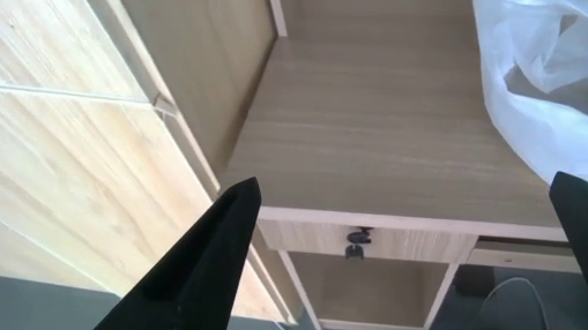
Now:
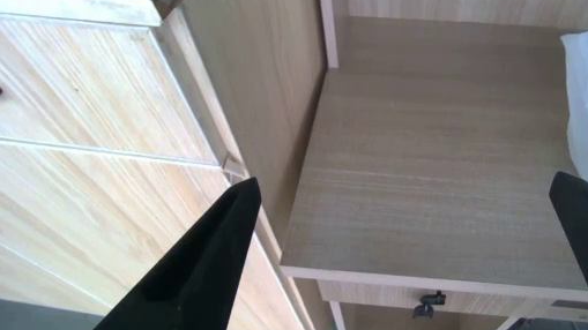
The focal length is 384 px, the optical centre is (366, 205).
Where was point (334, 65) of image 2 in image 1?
[283, 33]
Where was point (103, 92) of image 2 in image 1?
[34, 28]
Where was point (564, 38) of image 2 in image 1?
out of view
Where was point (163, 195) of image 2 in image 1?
[108, 138]
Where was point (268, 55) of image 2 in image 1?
[201, 10]
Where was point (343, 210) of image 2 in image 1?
[278, 156]
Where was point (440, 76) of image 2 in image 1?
[382, 43]
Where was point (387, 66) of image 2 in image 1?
[333, 34]
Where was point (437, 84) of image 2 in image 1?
[378, 50]
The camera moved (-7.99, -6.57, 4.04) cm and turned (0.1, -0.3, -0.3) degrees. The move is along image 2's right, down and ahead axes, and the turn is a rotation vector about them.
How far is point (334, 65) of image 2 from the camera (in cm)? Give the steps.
Match in image 1: (283, 33)
Lens distortion: small
Without the rotation = (283, 33) rotated by (-0.1, 0.3, 0.3) degrees = (286, 34)
Disparity in x = 286 - 334 = -48 px
Pixels from centre = 286 - 366 = -80 px
Depth = (focal length · move right - pixels from centre · move ahead) / disparity = (384 · (-7.99) - (-80) · 4.04) / (-48) = (-3068.16 - (-323.2)) / (-48) = -2744.96 / (-48) = 57.2 cm
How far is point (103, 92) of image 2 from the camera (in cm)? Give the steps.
Match in image 1: (34, 28)
Lens distortion: small
Without the rotation = (34, 28) rotated by (-0.1, 0.3, 0.3) degrees = (39, 28)
Disparity in x = 39 - 103 = -64 px
Pixels from centre = 39 - 366 = -327 px
Depth = (focal length · move right - pixels from centre · move ahead) / disparity = (384 · (-7.99) - (-327) · 4.04) / (-64) = (-3068.16 - (-1321.08)) / (-64) = -1747.08 / (-64) = 27.3 cm
